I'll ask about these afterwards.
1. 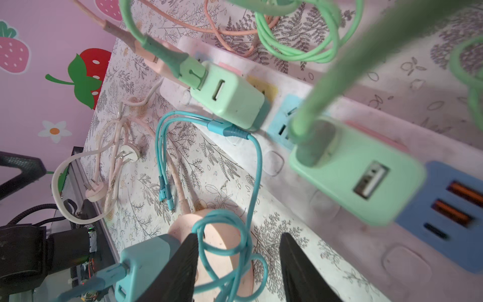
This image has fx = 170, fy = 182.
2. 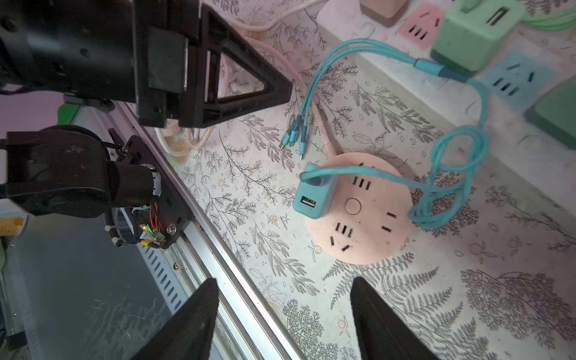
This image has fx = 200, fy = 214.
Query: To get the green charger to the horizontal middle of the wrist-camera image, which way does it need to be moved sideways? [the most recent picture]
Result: left
